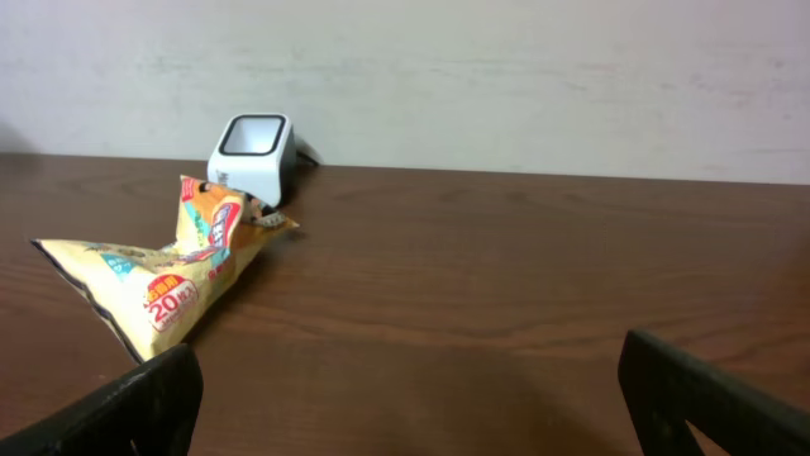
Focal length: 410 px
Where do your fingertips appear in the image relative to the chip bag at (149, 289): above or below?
below
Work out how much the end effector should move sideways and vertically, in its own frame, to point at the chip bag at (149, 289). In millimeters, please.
left by 183; down by 93
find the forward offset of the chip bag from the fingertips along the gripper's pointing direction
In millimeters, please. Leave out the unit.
176
